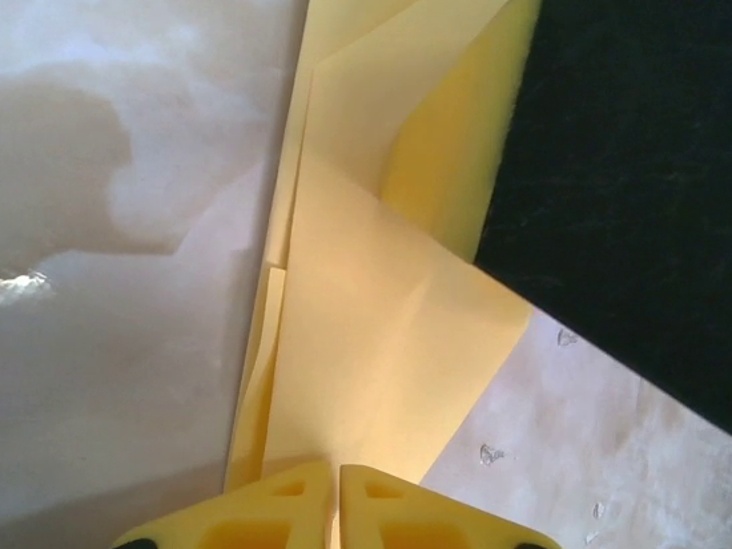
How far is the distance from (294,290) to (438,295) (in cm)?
4.1

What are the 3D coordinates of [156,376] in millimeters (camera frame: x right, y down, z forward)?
(-33, 16, 79)

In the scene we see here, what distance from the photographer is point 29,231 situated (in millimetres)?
67

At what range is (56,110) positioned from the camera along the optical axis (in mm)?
70

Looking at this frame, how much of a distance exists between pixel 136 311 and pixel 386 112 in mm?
65

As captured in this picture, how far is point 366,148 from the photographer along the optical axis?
10.9 centimetres

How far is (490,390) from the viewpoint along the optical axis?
14.5 cm

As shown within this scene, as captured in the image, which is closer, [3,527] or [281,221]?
[3,527]

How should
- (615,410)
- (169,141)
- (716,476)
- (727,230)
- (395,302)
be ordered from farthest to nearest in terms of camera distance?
(716,476), (615,410), (395,302), (169,141), (727,230)

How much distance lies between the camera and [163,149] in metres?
0.08

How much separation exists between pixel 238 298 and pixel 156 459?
2.9 cm

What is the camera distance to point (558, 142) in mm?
53

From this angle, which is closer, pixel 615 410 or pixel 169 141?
pixel 169 141

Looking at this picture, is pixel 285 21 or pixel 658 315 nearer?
pixel 658 315

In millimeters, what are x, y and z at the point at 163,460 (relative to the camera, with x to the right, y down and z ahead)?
(-32, 29, 80)

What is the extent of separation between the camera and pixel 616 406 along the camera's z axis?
0.679ft

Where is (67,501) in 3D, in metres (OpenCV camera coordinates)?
(-0.042, 0.032, 0.070)

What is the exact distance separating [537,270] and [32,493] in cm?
7.1

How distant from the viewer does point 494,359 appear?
0.14 m

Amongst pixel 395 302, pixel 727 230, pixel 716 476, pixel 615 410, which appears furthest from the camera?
pixel 716 476

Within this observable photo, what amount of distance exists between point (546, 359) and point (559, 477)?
4.2cm

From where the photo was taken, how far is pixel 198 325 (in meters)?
0.09
